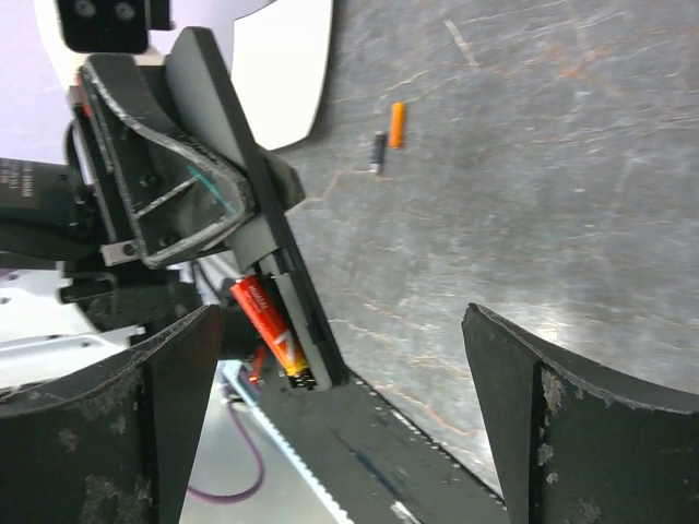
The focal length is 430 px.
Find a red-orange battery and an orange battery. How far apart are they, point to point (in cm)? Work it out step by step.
Red-orange battery: pixel (248, 292), depth ≈ 16.5 cm
Orange battery: pixel (399, 108), depth ≈ 40.3 cm
Difference in the image plane ≈ 18.0 cm
Depth difference = 40.3 − 16.5 = 23.8 cm
Distance = √(difference in the image plane² + depth difference²) = √(18.0² + 23.8²) = 29.8 cm
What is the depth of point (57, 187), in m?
0.249
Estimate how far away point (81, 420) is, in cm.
7.0
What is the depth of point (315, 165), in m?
0.489
